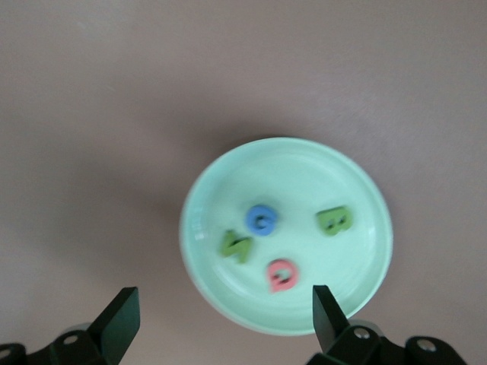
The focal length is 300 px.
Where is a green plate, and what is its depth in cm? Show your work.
Location: (301, 179)
Edge pixels: (190, 275), (380, 194)
Size in pixels = sqrt((380 - 190)^2 + (275 - 194)^2) = 207 px
True size ≈ 20.1 cm
Distance = focal length * true size / size in pixels = 300 * 20.1 / 207 = 29.1 cm
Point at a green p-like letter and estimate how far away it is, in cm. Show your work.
Location: (335, 220)
Edge pixels: (319, 225), (352, 216)
Size in pixels = sqrt((352 - 319)^2 + (225 - 216)^2) = 34 px
True size ≈ 3.2 cm
Distance = focal length * true size / size in pixels = 300 * 3.2 / 34 = 28.2 cm
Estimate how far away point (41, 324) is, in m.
0.39
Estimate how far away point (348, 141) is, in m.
0.28
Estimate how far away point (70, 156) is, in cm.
33.8
